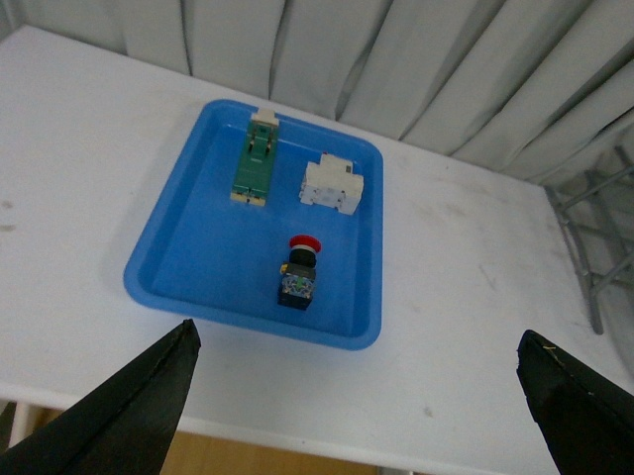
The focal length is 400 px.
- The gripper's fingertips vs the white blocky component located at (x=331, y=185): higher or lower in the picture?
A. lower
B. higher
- A. lower
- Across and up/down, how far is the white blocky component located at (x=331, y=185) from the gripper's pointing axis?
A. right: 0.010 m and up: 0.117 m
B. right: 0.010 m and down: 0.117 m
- B. right: 0.010 m and down: 0.117 m
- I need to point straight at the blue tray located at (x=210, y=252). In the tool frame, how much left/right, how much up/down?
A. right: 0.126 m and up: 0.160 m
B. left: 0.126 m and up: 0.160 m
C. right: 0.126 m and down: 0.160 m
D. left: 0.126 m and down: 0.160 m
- D. left: 0.126 m and down: 0.160 m
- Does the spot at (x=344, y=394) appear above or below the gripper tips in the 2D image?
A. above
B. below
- B. below
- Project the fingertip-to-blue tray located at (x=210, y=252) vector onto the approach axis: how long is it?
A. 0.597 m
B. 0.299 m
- B. 0.299 m
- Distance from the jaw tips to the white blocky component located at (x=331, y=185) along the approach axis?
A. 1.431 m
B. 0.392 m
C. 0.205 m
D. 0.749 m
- B. 0.392 m
